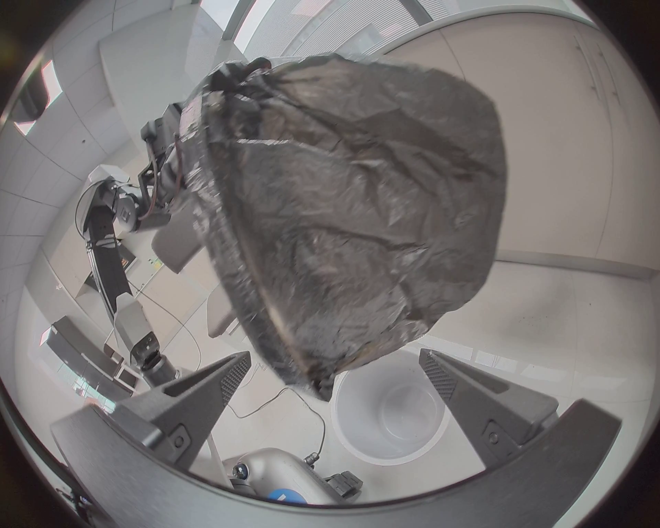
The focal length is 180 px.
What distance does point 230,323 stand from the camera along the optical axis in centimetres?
42.9
